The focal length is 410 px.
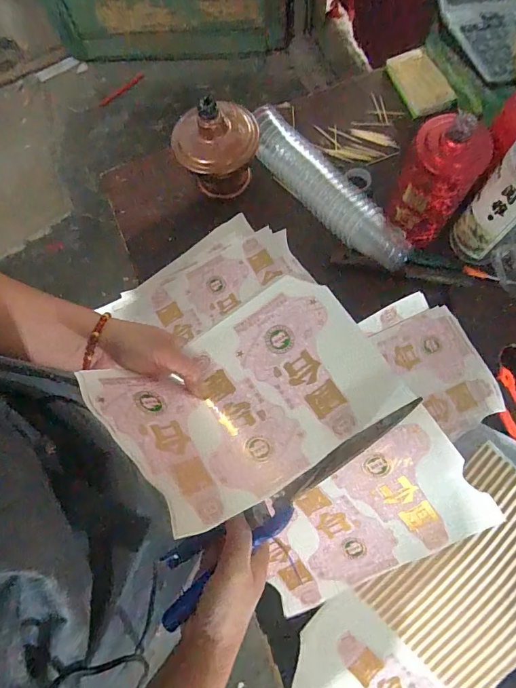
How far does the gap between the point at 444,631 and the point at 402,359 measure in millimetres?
310

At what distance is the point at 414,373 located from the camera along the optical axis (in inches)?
20.56

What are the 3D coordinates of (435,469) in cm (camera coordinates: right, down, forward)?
(16.6, 11.8, 38.1)

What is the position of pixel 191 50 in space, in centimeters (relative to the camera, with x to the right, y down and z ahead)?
(-24.5, -108.9, 150.9)

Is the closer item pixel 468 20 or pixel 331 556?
pixel 331 556

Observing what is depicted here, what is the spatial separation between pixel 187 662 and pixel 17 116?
183.0 centimetres

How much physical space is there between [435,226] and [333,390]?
275 mm

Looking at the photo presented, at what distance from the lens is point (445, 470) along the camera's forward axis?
380mm

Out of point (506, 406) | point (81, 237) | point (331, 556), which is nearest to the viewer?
point (331, 556)

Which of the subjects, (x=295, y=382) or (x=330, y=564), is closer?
(x=295, y=382)

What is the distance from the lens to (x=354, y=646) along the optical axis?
0.47 m

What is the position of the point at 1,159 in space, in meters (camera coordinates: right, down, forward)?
(-0.993, -0.715, 1.573)

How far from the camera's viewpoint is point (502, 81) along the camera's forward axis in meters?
0.52

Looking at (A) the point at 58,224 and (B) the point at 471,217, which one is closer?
(B) the point at 471,217

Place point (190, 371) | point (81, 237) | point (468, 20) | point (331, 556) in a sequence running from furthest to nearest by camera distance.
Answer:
point (81, 237) → point (468, 20) → point (331, 556) → point (190, 371)

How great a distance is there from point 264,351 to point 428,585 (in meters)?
0.33

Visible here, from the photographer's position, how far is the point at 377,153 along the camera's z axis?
2.075 ft

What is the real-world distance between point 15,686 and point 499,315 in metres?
0.60

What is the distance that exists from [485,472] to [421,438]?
0.16 meters

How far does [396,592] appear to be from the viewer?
47.0 cm

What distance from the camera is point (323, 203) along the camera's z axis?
57.3cm

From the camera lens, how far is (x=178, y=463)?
1.055 feet

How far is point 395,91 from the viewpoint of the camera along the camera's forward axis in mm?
638
